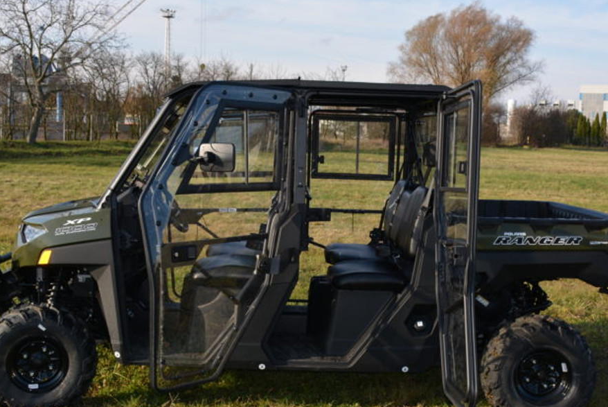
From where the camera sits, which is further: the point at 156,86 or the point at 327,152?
the point at 156,86

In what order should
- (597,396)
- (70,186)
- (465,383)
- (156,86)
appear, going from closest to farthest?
(465,383) → (597,396) → (70,186) → (156,86)

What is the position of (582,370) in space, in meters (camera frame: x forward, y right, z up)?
(4.37, 1.73, -1.04)

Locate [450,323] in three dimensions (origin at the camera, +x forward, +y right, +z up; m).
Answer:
(4.13, 0.86, -0.70)

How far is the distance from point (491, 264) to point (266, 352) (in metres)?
1.52

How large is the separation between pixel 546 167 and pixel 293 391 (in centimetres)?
3233

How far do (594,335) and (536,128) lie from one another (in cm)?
7227

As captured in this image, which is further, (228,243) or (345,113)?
(345,113)

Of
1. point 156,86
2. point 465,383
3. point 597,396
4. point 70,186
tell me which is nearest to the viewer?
point 465,383

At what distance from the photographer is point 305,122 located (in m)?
4.31

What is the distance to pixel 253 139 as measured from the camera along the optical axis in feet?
14.3

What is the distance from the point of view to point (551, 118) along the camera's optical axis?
75.6 m

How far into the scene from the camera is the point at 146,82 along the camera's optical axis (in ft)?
139

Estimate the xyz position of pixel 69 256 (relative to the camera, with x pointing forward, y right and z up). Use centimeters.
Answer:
(425, -141, -32)

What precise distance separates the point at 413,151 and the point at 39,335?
288 cm

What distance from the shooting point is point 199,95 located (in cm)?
414

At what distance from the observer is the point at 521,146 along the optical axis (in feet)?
242

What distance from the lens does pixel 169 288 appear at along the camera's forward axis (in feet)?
13.5

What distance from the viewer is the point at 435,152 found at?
4.71 meters

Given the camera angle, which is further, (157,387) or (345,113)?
(345,113)

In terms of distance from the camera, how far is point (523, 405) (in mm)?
4386

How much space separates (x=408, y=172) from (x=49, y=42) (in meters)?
34.8

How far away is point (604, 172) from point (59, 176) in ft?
74.5
